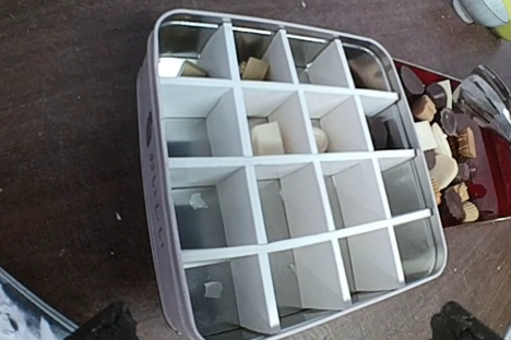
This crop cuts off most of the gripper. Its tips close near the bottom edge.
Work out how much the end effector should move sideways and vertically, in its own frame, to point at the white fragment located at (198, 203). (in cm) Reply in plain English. It's 5.2 centimetres left and 3.9 centimetres down.
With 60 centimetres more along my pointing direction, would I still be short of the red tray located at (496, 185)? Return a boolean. False
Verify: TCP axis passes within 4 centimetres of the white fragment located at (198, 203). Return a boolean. False
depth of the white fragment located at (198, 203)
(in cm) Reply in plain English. Close to 21.5 centimetres.
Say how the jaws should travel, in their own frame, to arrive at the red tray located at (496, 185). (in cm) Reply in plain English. Move the gripper 25.8 centimetres right, 12.9 centimetres down and 27.3 centimetres forward.
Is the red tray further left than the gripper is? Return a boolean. False
